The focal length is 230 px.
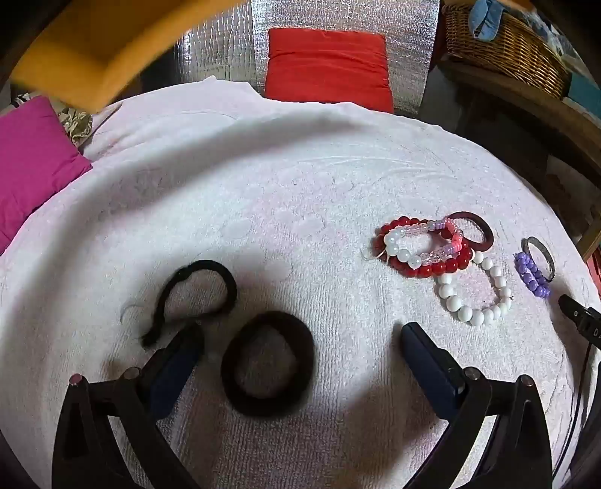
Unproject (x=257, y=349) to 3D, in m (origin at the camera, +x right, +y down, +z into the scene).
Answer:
(-0.020, 0.043, 0.102)

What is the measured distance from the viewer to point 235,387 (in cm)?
8.9

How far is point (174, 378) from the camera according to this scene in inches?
2.87

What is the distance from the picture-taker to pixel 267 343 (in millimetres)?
104

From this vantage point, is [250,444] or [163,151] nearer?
[250,444]

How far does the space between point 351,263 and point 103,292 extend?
0.170 m

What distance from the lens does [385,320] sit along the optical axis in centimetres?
11.2

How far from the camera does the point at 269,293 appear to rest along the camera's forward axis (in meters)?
0.123

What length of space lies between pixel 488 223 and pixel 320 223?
180mm

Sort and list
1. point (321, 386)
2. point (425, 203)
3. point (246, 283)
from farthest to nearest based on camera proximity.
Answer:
point (425, 203)
point (246, 283)
point (321, 386)

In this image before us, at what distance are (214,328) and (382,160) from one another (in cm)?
23.7

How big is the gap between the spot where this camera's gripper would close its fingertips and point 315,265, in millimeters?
32

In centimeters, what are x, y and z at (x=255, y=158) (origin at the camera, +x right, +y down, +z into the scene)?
(-4.7, -10.6, 22.5)

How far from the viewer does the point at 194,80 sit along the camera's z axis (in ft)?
2.148

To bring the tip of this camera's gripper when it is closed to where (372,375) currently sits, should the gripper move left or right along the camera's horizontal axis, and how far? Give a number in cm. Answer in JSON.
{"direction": "right", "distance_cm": 3.4}

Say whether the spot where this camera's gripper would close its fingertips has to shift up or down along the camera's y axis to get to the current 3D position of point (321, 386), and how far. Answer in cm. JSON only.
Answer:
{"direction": "down", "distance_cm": 2.2}

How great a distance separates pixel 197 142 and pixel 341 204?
0.238 m

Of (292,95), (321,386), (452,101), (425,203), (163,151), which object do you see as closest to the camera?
(321,386)

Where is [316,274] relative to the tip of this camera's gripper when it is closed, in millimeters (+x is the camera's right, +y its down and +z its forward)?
(9, -26, 1)

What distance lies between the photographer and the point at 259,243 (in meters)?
0.146

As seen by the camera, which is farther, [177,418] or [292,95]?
[292,95]

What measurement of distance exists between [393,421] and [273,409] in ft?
0.177

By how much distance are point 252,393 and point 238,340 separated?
0.089 feet

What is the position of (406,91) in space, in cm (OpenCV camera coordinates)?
(42.1, -66.1, 66.9)

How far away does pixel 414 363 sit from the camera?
0.086 metres

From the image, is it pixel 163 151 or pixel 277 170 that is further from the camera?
pixel 163 151

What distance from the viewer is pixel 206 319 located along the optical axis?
111 millimetres
